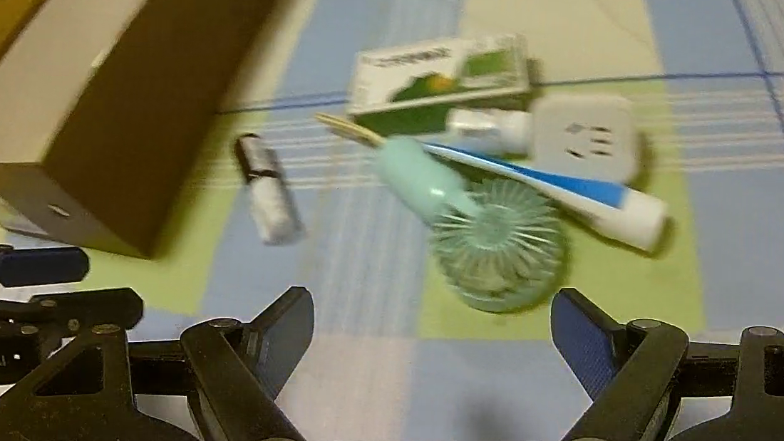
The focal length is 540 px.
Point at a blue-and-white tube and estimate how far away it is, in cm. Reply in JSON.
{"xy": [626, 216], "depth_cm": 25.4}
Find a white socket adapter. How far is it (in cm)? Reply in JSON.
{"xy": [582, 135], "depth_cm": 27.6}
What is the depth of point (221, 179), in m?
0.374
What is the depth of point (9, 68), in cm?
40.9
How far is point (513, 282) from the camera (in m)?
0.247
